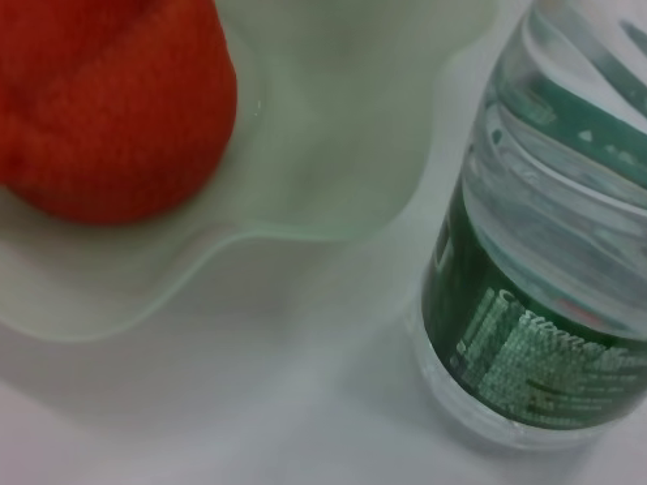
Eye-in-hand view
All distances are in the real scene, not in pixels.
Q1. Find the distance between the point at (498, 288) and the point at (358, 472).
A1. distance from the point at (498, 288) to the point at (358, 472) is roughly 3 inches

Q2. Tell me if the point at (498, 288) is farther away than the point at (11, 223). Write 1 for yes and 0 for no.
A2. 0

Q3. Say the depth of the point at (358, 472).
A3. From the look of it, the point at (358, 472) is 8 inches from the camera.

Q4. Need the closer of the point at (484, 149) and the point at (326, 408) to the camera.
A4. Of the point at (484, 149) and the point at (326, 408), the lower depth value goes to the point at (484, 149).

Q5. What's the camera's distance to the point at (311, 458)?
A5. The depth of the point at (311, 458) is 8 inches.

